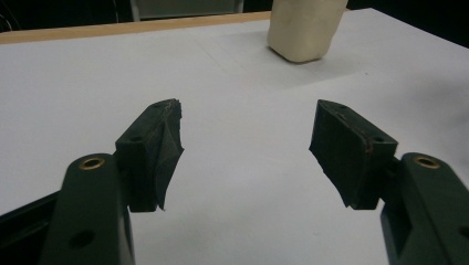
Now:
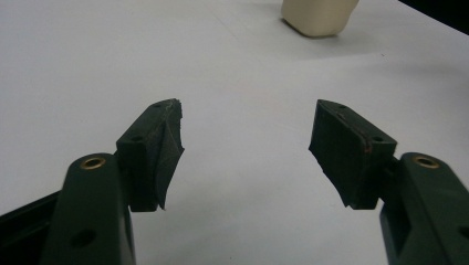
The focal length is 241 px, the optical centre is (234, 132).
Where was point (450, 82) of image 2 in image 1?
[433, 95]
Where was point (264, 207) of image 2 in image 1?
[255, 241]
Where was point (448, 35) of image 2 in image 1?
[431, 46]
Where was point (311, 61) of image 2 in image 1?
[297, 88]
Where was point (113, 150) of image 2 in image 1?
hidden
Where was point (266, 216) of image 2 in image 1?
[256, 251]
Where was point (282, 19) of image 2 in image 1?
[268, 47]
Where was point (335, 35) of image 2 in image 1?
[320, 59]
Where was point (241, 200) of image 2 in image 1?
[233, 236]
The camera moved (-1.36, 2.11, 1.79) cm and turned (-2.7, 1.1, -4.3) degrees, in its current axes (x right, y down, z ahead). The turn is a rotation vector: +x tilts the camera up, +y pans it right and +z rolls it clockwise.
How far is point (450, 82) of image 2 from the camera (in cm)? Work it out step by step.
Same point in image 1: (433, 95)
Lens distortion: small
With the camera's turn undone = (433, 95) rotated by (2.7, -1.1, 4.3) degrees = (429, 99)
Disparity in x = 429 - 450 = -21 px
Pixels from centre = 429 - 234 = 195 px
Depth = (focal length * move right - pixels from centre * move ahead) / disparity = (241 * (-1.36) - 195 * 1.79) / (-21) = (-327.76 - 349.05) / (-21) = -676.81 / (-21) = 32.2 cm
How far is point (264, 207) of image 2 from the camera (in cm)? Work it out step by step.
Same point in image 1: (255, 241)
Lens distortion: small
With the camera's turn undone = (255, 241) rotated by (2.7, -1.1, 4.3) degrees = (242, 229)
Disparity in x = 242 - 264 = -22 px
Pixels from centre = 242 - 234 = 8 px
Depth = (focal length * move right - pixels from centre * move ahead) / disparity = (241 * (-1.36) - 8 * 1.79) / (-22) = (-327.76 - 14.32) / (-22) = -342.08 / (-22) = 15.5 cm
